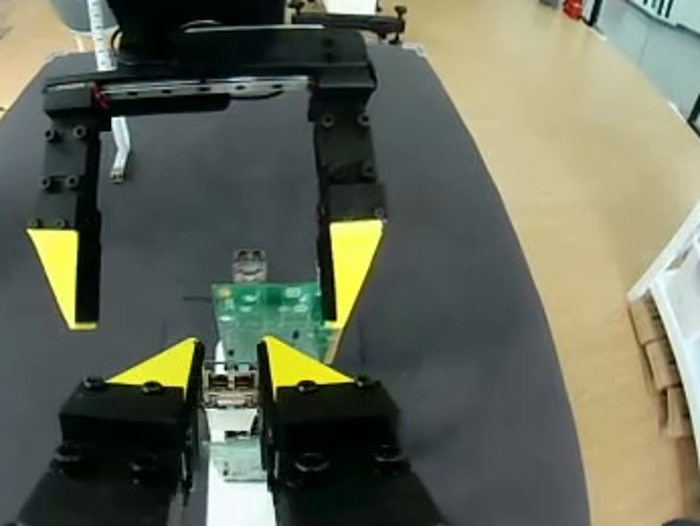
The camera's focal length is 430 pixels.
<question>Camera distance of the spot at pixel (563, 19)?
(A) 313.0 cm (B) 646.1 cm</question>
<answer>A</answer>
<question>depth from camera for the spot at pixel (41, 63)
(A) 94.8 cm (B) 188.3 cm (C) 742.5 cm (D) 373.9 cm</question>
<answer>B</answer>
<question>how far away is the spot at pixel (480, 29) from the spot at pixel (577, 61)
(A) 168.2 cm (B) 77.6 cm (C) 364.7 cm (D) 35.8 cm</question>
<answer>B</answer>
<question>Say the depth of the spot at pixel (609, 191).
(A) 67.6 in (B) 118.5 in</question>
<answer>A</answer>
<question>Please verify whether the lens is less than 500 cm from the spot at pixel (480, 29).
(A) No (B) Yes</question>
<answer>B</answer>
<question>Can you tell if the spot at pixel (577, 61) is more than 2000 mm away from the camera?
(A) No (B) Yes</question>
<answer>B</answer>
